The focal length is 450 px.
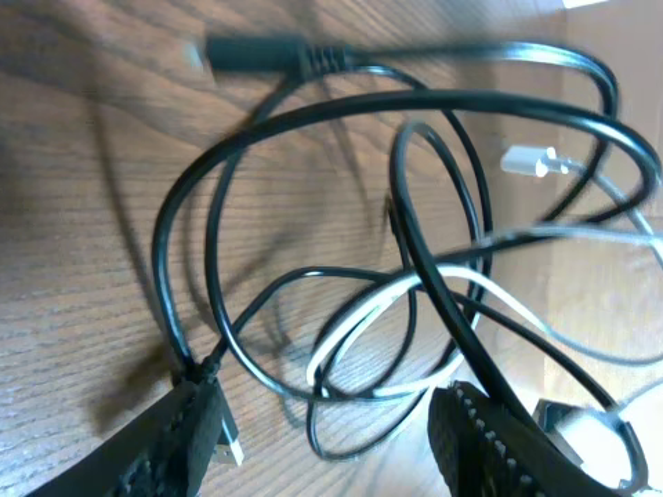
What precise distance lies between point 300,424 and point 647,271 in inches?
35.87

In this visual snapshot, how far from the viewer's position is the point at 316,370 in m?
0.236

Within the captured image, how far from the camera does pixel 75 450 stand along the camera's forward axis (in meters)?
0.130

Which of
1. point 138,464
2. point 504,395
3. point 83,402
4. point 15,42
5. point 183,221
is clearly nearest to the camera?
point 138,464

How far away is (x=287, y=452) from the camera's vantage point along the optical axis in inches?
8.65

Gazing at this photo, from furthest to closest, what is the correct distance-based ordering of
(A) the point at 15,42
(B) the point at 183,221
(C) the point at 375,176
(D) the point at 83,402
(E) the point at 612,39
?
(E) the point at 612,39 > (C) the point at 375,176 > (B) the point at 183,221 > (D) the point at 83,402 > (A) the point at 15,42

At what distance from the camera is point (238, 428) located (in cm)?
18.9

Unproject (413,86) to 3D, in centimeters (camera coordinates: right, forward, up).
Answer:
(5.7, 31.0, 11.2)

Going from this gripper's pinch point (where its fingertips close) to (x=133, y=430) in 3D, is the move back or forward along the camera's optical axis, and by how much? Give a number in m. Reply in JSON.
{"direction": "back", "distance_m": 0.025}

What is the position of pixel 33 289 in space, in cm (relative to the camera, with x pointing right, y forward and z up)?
(-7.9, 11.8, -1.1)

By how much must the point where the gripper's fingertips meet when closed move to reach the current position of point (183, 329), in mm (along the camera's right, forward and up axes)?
(-51, 66, 5)

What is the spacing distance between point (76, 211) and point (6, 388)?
0.050 m

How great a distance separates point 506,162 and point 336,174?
380 millimetres

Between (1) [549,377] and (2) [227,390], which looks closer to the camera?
(2) [227,390]

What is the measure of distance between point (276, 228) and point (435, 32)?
0.757ft

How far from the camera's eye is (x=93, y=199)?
0.130 m

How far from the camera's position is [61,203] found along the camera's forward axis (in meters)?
0.122

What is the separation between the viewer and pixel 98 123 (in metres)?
0.129

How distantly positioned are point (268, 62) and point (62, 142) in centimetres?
9.5

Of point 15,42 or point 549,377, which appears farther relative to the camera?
point 549,377

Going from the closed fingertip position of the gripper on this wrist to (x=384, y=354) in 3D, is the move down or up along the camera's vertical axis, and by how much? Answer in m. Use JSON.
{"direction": "down", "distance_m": 0.038}

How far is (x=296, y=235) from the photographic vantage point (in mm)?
213

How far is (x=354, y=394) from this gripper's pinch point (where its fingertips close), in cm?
18.6

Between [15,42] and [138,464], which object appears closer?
[138,464]

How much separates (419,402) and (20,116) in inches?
13.23

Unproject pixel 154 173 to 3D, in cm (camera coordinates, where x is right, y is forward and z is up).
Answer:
(-5.8, 14.6, 2.5)

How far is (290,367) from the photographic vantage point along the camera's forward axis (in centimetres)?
21.7
